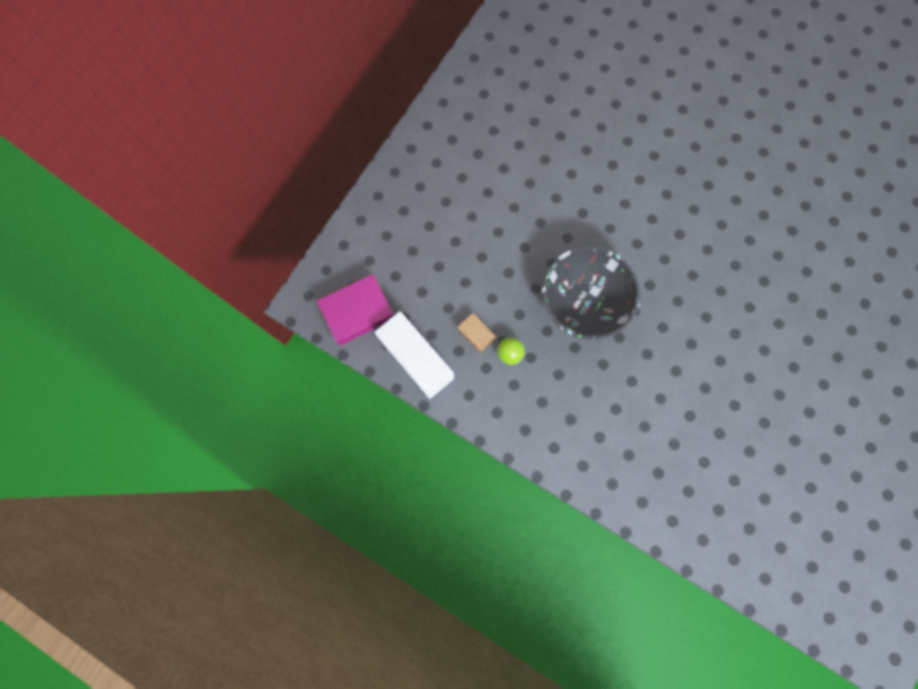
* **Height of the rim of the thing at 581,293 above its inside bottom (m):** 0.061 m
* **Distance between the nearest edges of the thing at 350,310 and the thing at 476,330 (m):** 0.106 m
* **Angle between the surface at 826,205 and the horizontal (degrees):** 0°
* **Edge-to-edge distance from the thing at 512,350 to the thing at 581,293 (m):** 0.062 m
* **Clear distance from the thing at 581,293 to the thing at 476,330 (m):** 0.093 m
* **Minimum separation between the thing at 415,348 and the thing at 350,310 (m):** 0.011 m
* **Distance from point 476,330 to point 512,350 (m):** 0.070 m
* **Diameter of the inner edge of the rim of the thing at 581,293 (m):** 0.143 m
